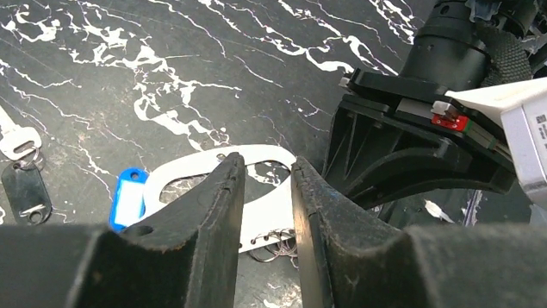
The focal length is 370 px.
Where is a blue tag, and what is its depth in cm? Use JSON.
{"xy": [127, 204], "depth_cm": 26.0}
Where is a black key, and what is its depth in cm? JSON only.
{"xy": [27, 193], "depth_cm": 25.0}
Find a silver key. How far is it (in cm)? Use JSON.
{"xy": [19, 135], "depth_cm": 26.7}
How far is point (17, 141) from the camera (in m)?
0.265
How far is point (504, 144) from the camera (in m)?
0.197
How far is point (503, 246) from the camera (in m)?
0.032
